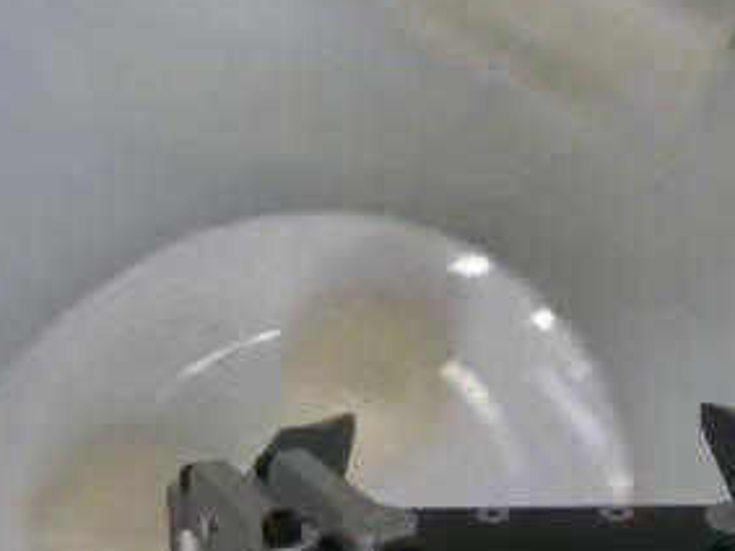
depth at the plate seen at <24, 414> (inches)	14.8
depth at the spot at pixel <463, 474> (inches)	16.6
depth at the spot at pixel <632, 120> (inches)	17.1
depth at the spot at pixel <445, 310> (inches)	15.9
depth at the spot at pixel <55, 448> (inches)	15.1
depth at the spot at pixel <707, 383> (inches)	17.6
